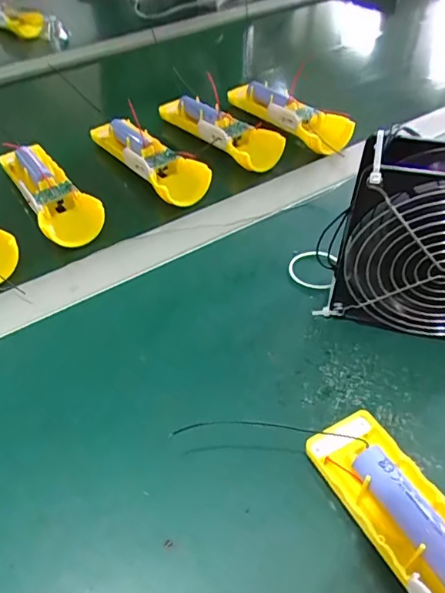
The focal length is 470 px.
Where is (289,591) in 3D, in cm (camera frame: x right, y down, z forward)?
(3.4, 15.3, 24.5)

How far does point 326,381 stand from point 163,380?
0.346 ft

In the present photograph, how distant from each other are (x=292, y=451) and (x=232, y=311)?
0.368ft

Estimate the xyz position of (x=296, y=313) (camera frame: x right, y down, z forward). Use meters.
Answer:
(0.054, 0.013, 0.344)

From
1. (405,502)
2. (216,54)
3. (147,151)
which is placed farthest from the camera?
(216,54)

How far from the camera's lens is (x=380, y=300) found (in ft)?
1.024

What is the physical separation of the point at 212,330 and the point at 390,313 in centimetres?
12.2

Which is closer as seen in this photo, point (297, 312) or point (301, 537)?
point (301, 537)

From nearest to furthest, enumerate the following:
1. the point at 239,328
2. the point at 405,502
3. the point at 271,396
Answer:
the point at 405,502 → the point at 271,396 → the point at 239,328

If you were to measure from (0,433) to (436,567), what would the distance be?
239mm

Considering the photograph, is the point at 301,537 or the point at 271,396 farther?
the point at 271,396

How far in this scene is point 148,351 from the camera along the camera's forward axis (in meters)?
0.325

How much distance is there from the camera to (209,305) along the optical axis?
0.351m

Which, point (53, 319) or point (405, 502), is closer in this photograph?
point (405, 502)

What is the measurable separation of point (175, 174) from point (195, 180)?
0.028 meters

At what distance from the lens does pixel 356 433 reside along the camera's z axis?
271mm

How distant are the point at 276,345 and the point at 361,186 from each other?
12.1 centimetres

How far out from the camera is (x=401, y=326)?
0.324m

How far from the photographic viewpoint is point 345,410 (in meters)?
0.290

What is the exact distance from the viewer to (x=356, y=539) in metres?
0.241

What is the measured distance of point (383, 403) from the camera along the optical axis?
0.293m

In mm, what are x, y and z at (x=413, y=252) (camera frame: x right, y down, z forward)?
(112, -26, 278)

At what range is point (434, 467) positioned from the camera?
26.7 cm
